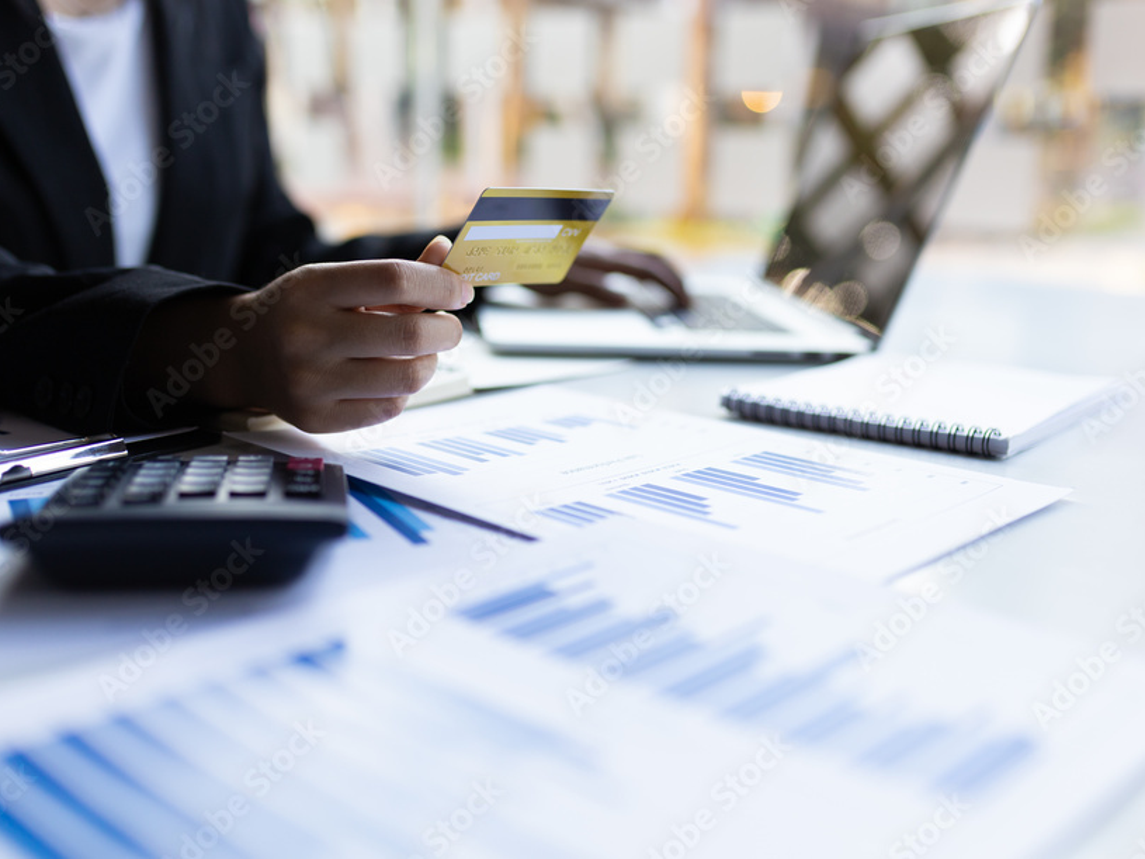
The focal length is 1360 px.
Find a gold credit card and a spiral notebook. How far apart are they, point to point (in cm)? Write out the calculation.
Gold credit card: pixel (526, 234), depth ~ 64.1 cm
Spiral notebook: pixel (925, 402), depth ~ 69.3 cm
Offset in the image plane ~ 21.8 cm
Depth offset = 69.3 - 64.1 = 5.2 cm
Total distance = sqrt(offset in the image plane**2 + depth offset**2) = sqrt(21.8**2 + 5.2**2) = 22.4 cm
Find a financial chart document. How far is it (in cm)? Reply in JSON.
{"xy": [680, 478], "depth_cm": 58.8}
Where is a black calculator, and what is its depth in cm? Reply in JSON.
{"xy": [184, 522], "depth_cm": 46.0}
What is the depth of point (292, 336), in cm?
61.3
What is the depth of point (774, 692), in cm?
42.0
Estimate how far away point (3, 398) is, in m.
0.673
